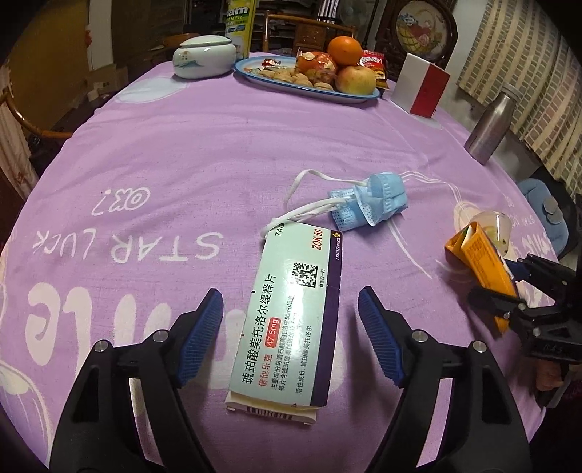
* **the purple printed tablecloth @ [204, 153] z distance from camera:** 19.8 centimeters
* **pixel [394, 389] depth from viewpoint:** 10.3 centimeters
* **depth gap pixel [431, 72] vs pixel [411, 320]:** 18.9 centimeters
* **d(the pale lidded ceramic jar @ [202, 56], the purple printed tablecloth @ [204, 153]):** 29.3 centimeters
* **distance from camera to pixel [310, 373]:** 9.7 centimeters
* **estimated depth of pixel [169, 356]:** 6.3 centimeters
